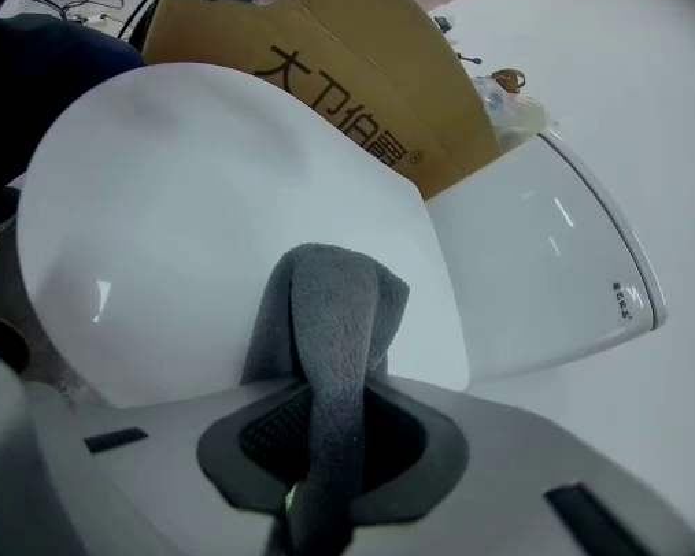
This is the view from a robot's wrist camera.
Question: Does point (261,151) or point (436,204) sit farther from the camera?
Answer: point (436,204)

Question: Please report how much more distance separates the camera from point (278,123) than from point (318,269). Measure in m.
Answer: ~0.088 metres

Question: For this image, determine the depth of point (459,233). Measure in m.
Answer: ~0.339 metres

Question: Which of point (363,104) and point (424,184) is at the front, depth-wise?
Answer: point (363,104)

